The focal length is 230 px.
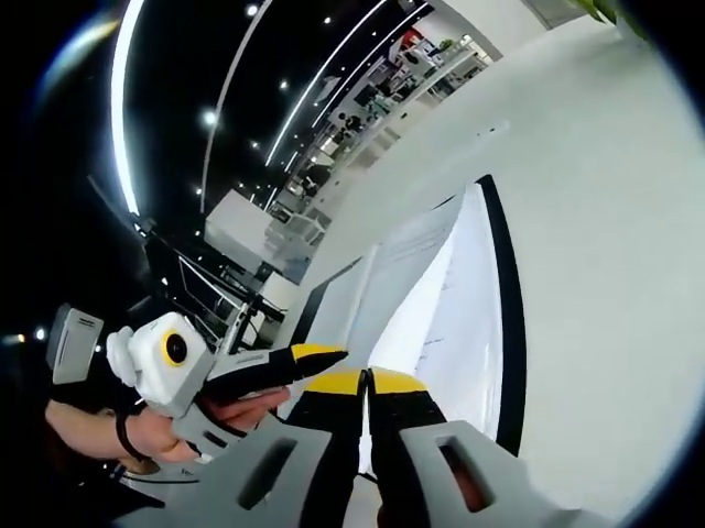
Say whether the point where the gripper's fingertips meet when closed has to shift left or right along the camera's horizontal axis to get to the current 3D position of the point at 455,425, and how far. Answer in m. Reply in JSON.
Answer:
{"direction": "right", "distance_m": 0.025}

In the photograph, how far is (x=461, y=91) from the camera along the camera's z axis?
0.575 meters

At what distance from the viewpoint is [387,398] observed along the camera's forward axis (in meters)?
0.076

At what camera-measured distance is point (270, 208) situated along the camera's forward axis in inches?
191.43

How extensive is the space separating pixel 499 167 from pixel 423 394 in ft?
0.875

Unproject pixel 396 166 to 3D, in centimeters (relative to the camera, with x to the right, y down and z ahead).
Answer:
(10.3, -30.3, 63.6)

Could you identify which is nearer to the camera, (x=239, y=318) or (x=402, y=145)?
(x=239, y=318)

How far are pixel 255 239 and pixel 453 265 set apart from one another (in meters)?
4.565

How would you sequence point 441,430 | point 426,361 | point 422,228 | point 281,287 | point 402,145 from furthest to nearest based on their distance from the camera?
1. point 281,287
2. point 402,145
3. point 422,228
4. point 426,361
5. point 441,430

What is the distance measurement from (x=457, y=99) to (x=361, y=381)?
0.802 m

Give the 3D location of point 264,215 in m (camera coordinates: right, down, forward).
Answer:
(-2.021, -1.141, 4.511)

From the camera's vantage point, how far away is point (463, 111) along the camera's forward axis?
0.438 m

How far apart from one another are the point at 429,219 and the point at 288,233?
11.878 feet

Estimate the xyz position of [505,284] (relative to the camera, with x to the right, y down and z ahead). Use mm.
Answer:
(107, 11, 150)

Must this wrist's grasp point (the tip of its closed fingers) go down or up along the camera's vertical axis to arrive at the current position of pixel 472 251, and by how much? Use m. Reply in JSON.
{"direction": "up", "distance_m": 0.078}

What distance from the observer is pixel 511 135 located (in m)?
0.230

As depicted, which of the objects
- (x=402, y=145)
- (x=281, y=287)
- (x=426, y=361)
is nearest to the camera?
(x=426, y=361)

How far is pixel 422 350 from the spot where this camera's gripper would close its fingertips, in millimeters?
65

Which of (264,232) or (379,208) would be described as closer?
(379,208)

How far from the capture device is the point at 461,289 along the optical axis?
0.179 meters

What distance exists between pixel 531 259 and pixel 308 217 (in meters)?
3.363

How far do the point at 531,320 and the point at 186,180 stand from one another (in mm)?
4325

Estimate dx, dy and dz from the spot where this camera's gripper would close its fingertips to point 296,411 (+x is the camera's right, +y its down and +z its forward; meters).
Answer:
(-0.026, -0.013, -0.059)

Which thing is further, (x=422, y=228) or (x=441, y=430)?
(x=422, y=228)

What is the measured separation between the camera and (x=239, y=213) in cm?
427.3

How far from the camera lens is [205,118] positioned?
2.129 metres

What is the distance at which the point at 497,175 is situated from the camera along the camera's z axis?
223 mm
